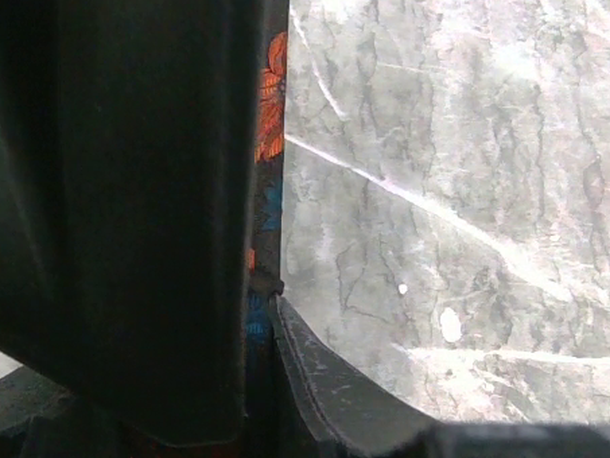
Measured in 3D, the distance from the spot at pixel x=436, y=101 to the spot at pixel x=476, y=394 is 8.1 centimetres.
The estimated depth of the spot at pixel x=476, y=394 from the camera is 15.6 centimetres.
From the viewpoint of this photo, the spot at pixel x=199, y=354 is 7.6 centimetres away.
distance from the spot at pixel x=199, y=354 to the spot at pixel x=375, y=222 is roughly 9.4 centimetres
Of the spot at pixel x=54, y=346 and the spot at pixel x=436, y=101, nearest the camera position is the spot at pixel x=54, y=346.
